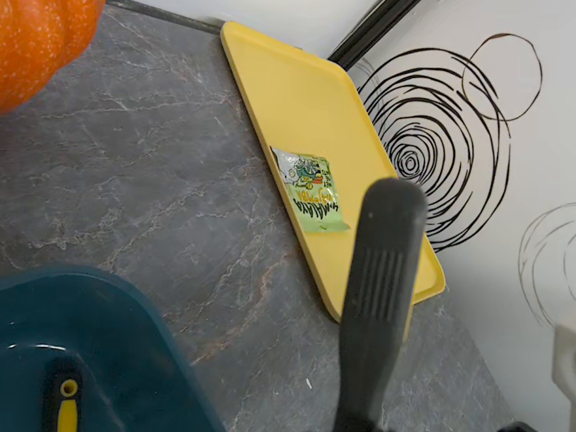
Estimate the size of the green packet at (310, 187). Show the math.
Physical size: about 9.1 cm
Opposite edges: (299, 155), (325, 232)
Size in the image = sqrt((325 - 299)^2 + (232 - 155)^2) = 81 px
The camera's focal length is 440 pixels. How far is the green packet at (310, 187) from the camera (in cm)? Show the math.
Distance = focal length * physical size / size in the image = 440 * 9.1 / 81 = 49.4 cm
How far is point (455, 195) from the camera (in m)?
0.715
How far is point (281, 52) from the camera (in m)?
0.609
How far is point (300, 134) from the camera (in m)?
0.552
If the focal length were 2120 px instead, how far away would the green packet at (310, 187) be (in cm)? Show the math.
Distance = focal length * physical size / size in the image = 2120 * 9.1 / 81 = 238.2 cm
